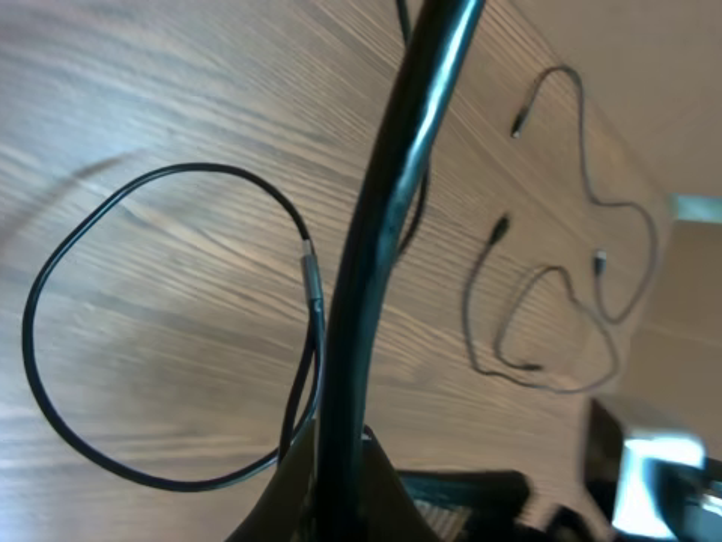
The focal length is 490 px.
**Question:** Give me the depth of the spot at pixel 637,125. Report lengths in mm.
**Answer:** 728 millimeters

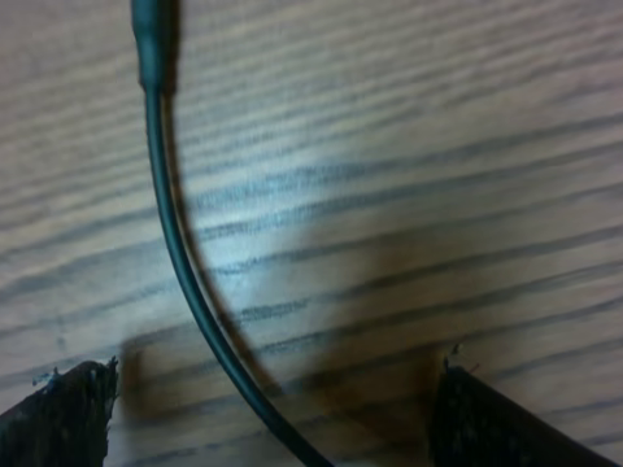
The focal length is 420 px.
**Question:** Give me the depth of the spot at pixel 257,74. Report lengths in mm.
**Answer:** 105 millimeters

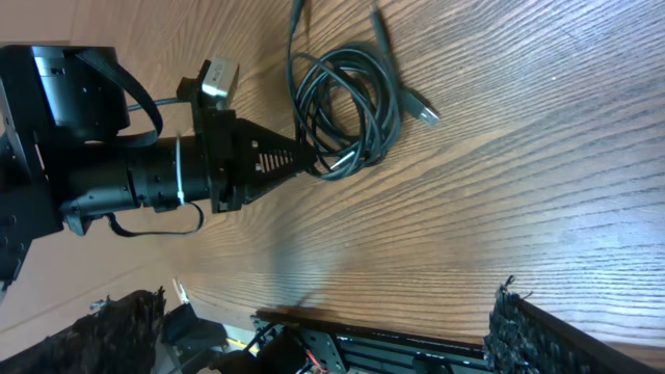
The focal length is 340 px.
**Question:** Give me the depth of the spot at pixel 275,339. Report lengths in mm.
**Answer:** 526 millimeters

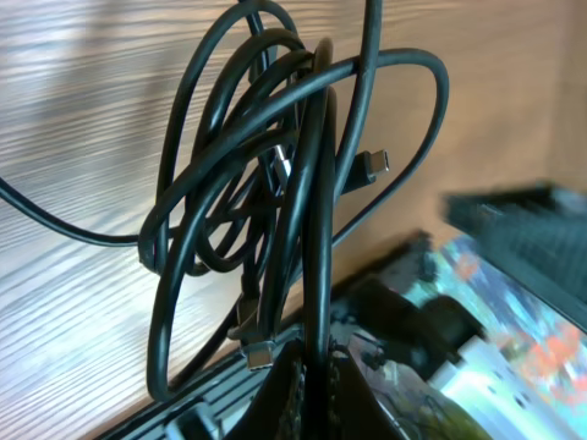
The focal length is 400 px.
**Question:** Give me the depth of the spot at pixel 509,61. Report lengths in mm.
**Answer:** 586 millimeters

